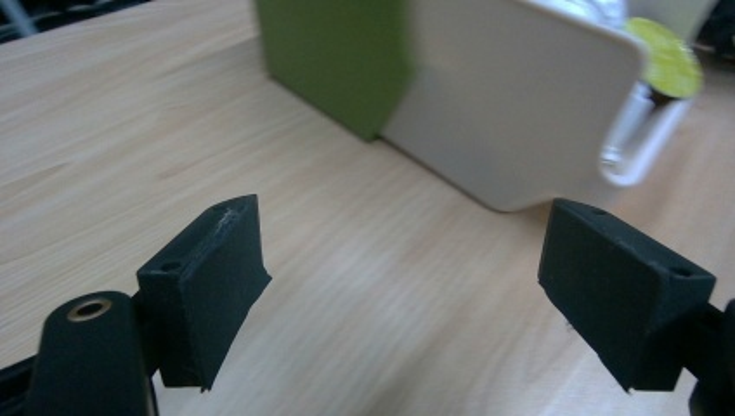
farther target (the box at column 512, row 104, the point at column 305, row 127): The point at column 305, row 127
line length the box at column 512, row 104 to the point at column 153, row 335: 16.3 cm
the point at column 153, row 335 range from camera: 6.7 cm
the point at column 238, row 318 observed depth: 8.6 cm
range to the point at column 461, row 21: 16.2 cm
camera range to the point at column 123, row 378: 5.0 cm
depth of the point at column 676, row 198: 23.2 cm
